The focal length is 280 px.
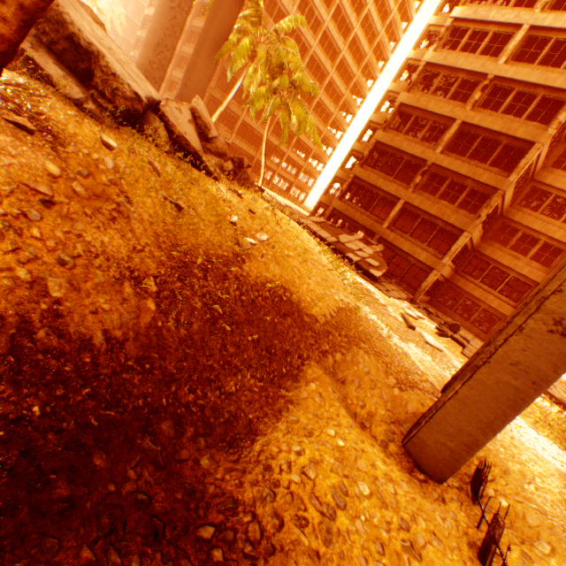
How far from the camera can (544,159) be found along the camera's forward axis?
65.8ft

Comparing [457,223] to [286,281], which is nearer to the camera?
[286,281]

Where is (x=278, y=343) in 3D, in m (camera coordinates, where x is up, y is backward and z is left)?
(-1.58, -7.40, 0.13)

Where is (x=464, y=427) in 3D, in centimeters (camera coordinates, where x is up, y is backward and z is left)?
(-328, -641, -412)

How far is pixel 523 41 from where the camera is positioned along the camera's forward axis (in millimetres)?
17594

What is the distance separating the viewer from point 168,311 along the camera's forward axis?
16.8ft

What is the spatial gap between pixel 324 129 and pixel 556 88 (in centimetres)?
3362

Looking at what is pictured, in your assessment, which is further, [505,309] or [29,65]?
[505,309]

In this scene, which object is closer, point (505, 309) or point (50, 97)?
point (50, 97)

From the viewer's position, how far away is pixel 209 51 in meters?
19.3

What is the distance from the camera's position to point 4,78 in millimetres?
4598

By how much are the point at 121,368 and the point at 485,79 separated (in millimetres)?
25706

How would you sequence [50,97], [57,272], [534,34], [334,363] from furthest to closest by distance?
[534,34]
[334,363]
[50,97]
[57,272]

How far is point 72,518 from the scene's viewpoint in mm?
2770

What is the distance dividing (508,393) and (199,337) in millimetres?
6598

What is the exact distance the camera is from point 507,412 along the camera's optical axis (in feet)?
19.9

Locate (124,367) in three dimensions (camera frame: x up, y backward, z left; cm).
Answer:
(-122, -410, 230)

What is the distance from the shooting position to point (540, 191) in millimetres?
20359

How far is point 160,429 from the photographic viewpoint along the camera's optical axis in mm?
4188

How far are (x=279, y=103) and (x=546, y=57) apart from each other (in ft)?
59.4

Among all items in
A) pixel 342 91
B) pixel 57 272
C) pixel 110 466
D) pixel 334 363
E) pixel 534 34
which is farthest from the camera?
pixel 342 91

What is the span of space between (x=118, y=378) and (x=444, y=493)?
7.68 m

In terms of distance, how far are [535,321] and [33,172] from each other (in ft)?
30.6
